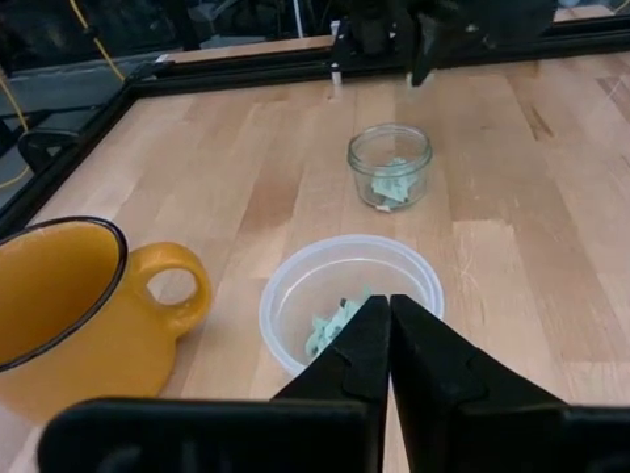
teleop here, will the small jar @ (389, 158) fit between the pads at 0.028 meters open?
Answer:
no
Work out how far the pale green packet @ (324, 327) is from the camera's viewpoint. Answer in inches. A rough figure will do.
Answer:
11 inches
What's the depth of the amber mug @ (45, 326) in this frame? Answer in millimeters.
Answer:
283 millimeters
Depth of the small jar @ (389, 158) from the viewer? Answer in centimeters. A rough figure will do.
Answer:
38 centimeters
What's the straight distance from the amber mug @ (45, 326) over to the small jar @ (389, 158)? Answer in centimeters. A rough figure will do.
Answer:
29 centimeters
